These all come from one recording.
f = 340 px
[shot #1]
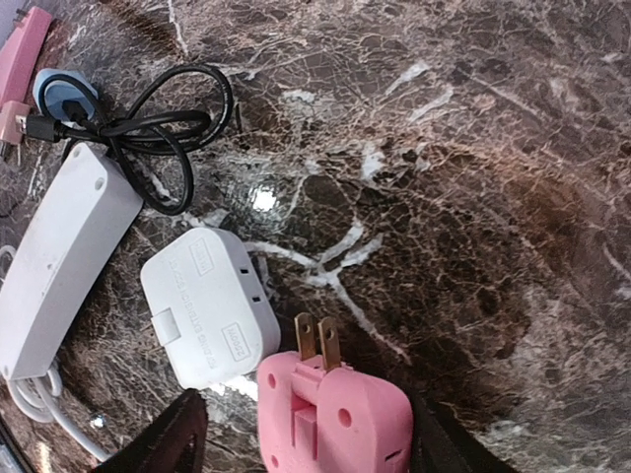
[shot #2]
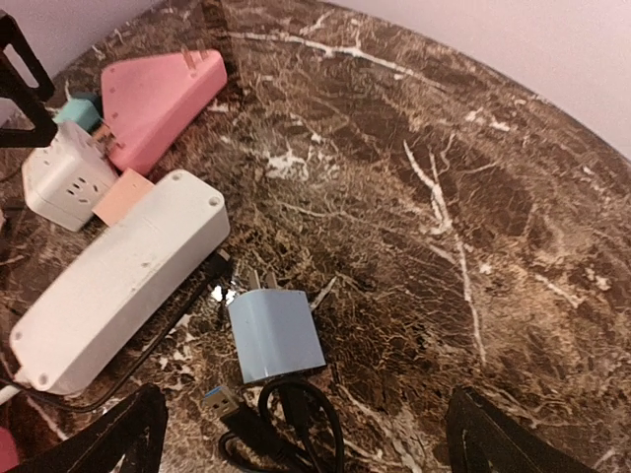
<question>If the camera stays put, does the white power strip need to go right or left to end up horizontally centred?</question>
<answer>right</answer>
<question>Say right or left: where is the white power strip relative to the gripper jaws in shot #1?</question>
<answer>left</answer>
